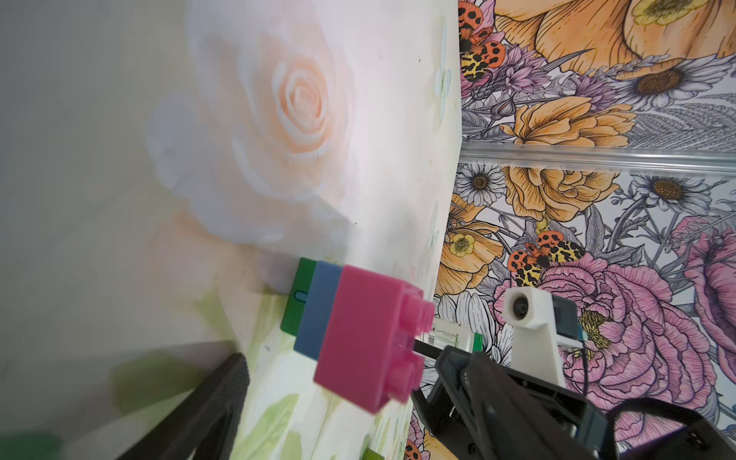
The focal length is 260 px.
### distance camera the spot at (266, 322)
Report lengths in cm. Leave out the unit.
10.5

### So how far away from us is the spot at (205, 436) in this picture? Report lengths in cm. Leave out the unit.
6.9

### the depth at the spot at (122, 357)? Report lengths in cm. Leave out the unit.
6.2

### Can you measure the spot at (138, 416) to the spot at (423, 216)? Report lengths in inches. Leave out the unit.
12.8

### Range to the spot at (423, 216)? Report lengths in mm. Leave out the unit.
354

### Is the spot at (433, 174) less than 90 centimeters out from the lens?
yes

